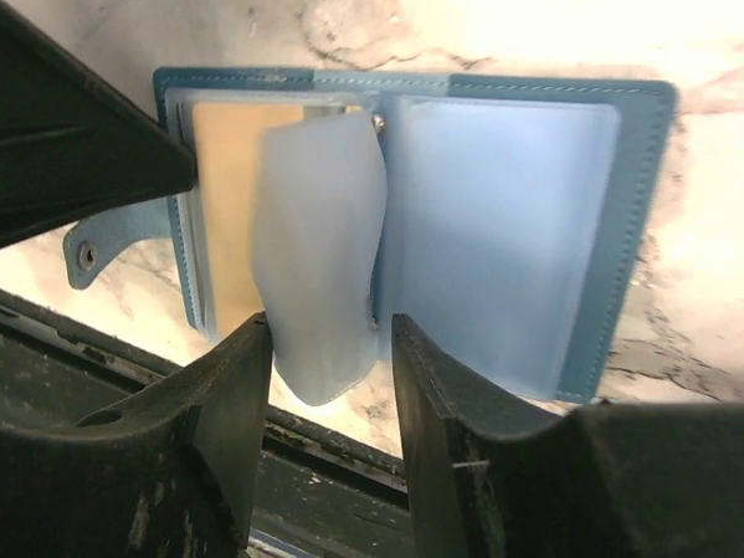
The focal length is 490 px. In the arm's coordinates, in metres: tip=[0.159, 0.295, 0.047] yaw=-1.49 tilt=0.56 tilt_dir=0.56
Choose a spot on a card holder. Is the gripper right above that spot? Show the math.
Card holder: at (522, 178)
Spot straight below the gripper: (332, 324)
Gap right in the image ≈ 0.052 m
Gap up in the image ≈ 0.044 m
Image right, in the arm's axes = (cos(yaw), sin(yaw)) = (cos(-1.49), sin(-1.49)) = (0.081, -0.997)
Image up, in the arm's axes = (-sin(yaw), cos(yaw)) = (0.997, 0.081)
Move = gap right × image right + gap up × image up = 0.052 × (0.081, -0.997) + 0.044 × (0.997, 0.081) = (0.048, -0.048) m
Target = tip + move = (0.159, 0.295) + (0.048, -0.048) = (0.207, 0.247) m
Distance to move = √(0.048² + (-0.048)²) = 0.068 m
Lined up (within 0.02 m)? 0.068 ≥ 0.02, so no
